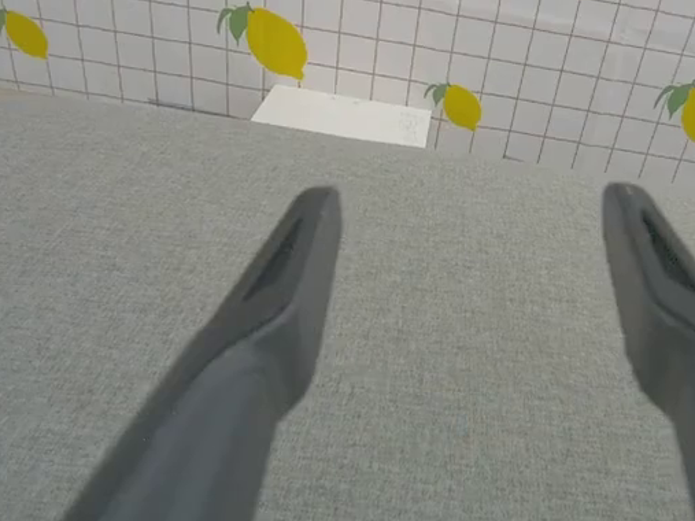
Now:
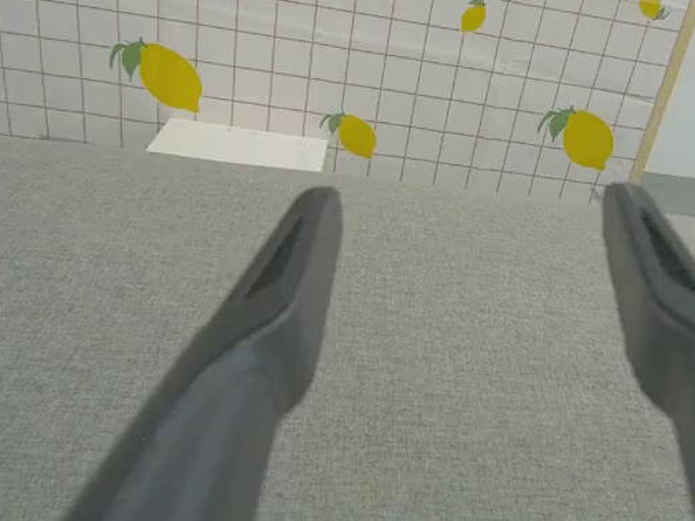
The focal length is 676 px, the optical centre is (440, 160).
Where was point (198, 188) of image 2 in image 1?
[322, 167]
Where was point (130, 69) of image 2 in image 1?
[237, 34]
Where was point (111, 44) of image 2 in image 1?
[219, 8]
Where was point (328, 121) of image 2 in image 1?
[433, 91]
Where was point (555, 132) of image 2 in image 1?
[674, 108]
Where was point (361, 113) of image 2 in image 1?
[467, 83]
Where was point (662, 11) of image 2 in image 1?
out of view
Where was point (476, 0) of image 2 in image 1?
out of view
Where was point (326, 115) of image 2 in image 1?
[431, 85]
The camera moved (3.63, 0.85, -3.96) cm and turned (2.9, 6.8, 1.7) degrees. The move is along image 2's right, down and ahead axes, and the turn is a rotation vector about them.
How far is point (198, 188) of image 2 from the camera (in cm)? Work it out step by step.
In image 1: (322, 167)
Lens distortion: small
Corrected for the turn = (322, 167) rotated by (-2.9, -6.8, -1.7) degrees = (238, 207)
Disparity in x = 238 - 198 = 40 px
Pixels from centre = 238 - 440 = -202 px
Depth = (focal length * move right - pixels from centre * move ahead) / disparity = (676 * 3.63 - (-202) * (-3.96)) / 40 = (2453.88 - 799.92) / 40 = 1653.96 / 40 = 41.3 cm
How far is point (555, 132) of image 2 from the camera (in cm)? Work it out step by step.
In image 1: (674, 108)
Lens distortion: small
Corrected for the turn = (674, 108) rotated by (-2.9, -6.8, -1.7) degrees = (586, 138)
Disparity in x = 586 - 555 = 31 px
Pixels from centre = 586 - 440 = 146 px
Depth = (focal length * move right - pixels from centre * move ahead) / disparity = (676 * 3.63 - 146 * (-3.96)) / 31 = (2453.88 - (-578.16)) / 31 = 3032.04 / 31 = 97.8 cm
